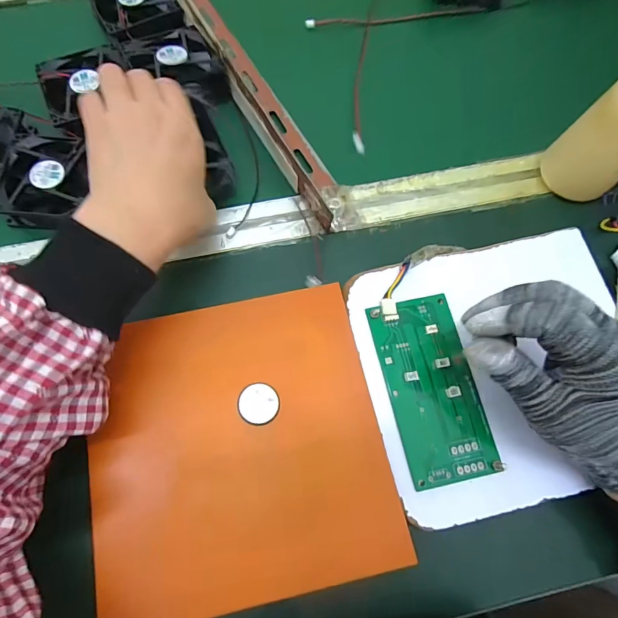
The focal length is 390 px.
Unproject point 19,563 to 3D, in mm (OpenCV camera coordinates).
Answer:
(-163, 143, 208)

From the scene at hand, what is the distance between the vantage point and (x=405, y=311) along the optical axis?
0.32 meters

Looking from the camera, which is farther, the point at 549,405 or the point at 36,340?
the point at 549,405

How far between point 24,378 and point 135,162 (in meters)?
0.14

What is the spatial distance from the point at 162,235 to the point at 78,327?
73 mm

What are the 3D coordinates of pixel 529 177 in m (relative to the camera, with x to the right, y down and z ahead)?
(0.206, -0.123, 0.390)

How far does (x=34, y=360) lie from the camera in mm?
189

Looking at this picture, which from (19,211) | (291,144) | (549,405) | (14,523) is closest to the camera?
(14,523)

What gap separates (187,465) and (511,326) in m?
0.22

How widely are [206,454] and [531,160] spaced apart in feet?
1.30

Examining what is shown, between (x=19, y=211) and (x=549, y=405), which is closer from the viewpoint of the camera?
(x=549, y=405)

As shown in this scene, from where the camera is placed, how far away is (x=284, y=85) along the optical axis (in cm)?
53.2

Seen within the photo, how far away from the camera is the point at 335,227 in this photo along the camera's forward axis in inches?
13.88

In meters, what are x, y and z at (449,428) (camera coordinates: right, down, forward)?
(0.100, 0.086, 0.289)

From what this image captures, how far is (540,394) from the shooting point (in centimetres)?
23.8

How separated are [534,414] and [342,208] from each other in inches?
8.56

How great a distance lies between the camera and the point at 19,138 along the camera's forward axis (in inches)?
13.27

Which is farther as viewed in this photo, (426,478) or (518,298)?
(426,478)

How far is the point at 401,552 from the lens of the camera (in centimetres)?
25.1

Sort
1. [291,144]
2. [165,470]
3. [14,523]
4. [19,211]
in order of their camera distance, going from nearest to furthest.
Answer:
[14,523]
[165,470]
[19,211]
[291,144]

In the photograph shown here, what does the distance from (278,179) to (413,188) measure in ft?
0.41

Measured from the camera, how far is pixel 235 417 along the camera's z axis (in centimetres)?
27.4

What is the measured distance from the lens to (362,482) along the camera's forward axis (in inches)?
10.39
